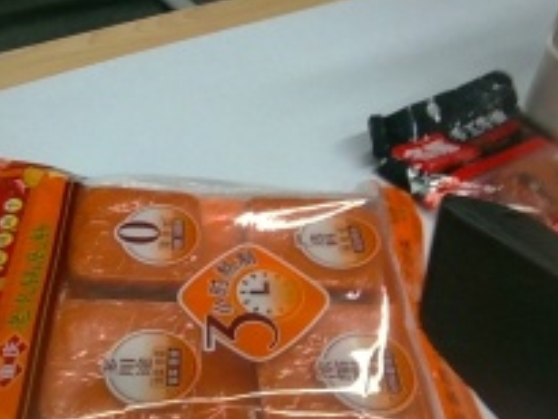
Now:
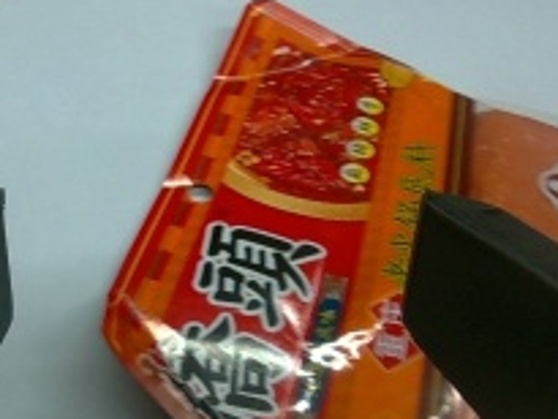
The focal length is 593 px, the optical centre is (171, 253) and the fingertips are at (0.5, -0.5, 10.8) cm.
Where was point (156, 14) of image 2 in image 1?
out of view
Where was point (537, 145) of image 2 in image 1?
[117, 206]
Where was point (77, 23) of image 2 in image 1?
out of view
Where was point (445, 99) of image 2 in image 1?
[61, 187]
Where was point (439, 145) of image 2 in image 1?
[53, 223]
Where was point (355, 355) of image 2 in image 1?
out of view
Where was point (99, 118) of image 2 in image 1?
out of view
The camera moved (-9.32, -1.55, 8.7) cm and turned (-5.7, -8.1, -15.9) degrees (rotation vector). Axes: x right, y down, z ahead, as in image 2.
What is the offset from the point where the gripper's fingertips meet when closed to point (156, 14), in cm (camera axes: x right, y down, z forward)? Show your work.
Same point in image 1: out of view, so can't triangulate
Depth by eye ≈ 24.1 cm
Right of the camera = (x − centre x) × depth / focal length = (156 − 171) × 24.1 / 593 = -0.6 cm
Down from the camera = (y − centre y) × depth / focal length = (14 − 253) × 24.1 / 593 = -9.7 cm
Offset = (right, down, depth) − fingertips = (-0.6, -9.7, 24.1) − (0.5, -0.5, 10.8) = (-1.1, -9.2, 13.3) cm
If I closed now, would that point be between the fingertips? no
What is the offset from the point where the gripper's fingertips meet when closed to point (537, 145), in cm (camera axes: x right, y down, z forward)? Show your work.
Same point in image 1: (117, 206)
Lens distortion: small
Without the rotation = (117, 206) rotated by (5.7, 8.1, 15.9) degrees = (223, 145)
Shift in x = 223 − 537 = -314 px
Pixels from centre = 223 − 171 = 52 px
Depth = (focal length × move right − pixels from centre × move ahead) / shift = (593 × (-9.32) − 52 × 8.7) / (-314) = (-5526.76 − 452.4) / (-314) = -5979.16 / (-314) = 19.0 cm
Right of the camera ≈ 11.9 cm
Down from the camera ≈ -3.5 cm
Offset = (right, down, depth) − fingertips = (11.9, -3.5, 19.0) − (0.5, -0.5, 10.8) = (11.4, -3.0, 8.2) cm
If I closed now, would that point be between the fingertips? no
